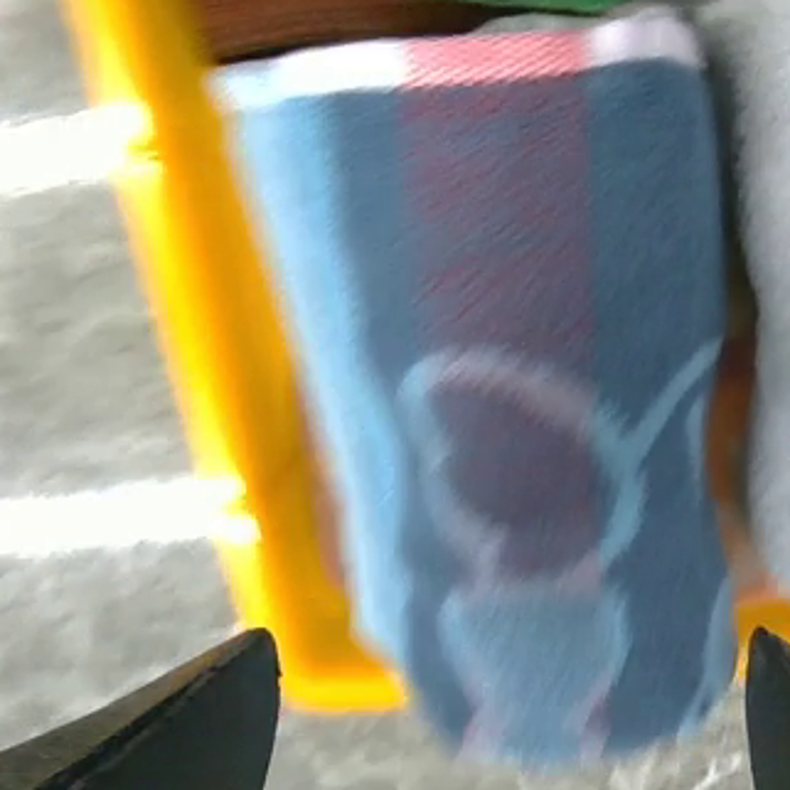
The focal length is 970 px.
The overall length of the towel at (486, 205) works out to 132 millimetres.
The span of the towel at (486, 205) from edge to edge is 77 millimetres.
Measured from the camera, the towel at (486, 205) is 158 millimetres away.
